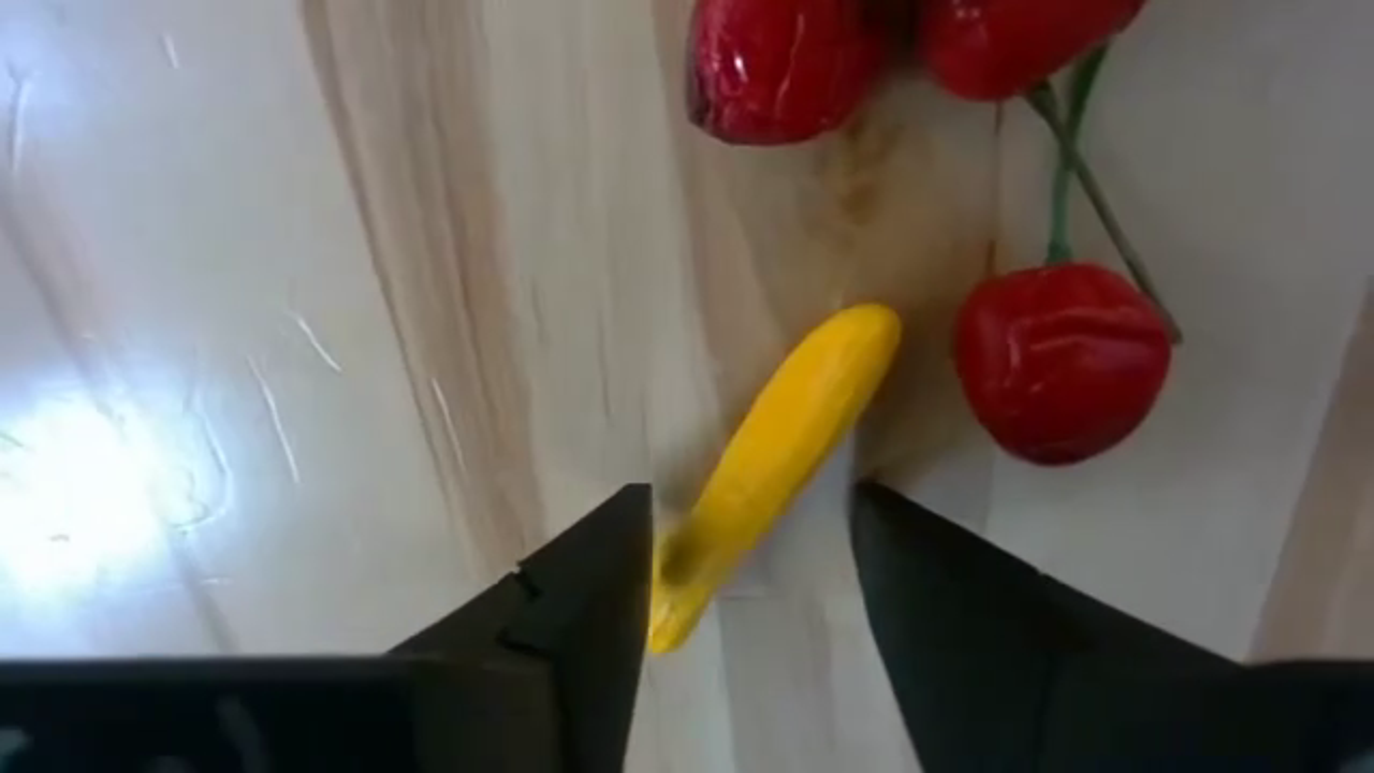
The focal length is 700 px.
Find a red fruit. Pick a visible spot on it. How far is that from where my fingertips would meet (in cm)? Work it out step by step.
Where the fingertips would meet: pixel (757, 515), depth ≈ 11.0 cm
Red fruit: pixel (1061, 336), depth ≈ 7.6 cm
Forward = object depth - fingertip depth = 7.6 - 11.0 = -3.4 cm
Right of the fingertips ≈ 3.1 cm
Down from the fingertips ≈ -2.5 cm
Total distance = sqrt(forward^2 + right^2 + down^2) = sqrt((-3.4)^2 + 3.1^2 + (-2.5)^2) = 5.2 cm
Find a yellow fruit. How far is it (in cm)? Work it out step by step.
Position in the image: (812, 398)
Edge pixels: (728, 447), (792, 497)
Size in pixels = sqrt((792 - 728)^2 + (497 - 447)^2) = 81 px
True size ≈ 1.1 cm
Depth = focal length * true size / size in pixels = 700 * 1.1 / 81 = 9.5 cm
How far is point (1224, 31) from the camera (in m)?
0.073
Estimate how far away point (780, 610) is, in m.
0.117
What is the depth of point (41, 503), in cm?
12.3
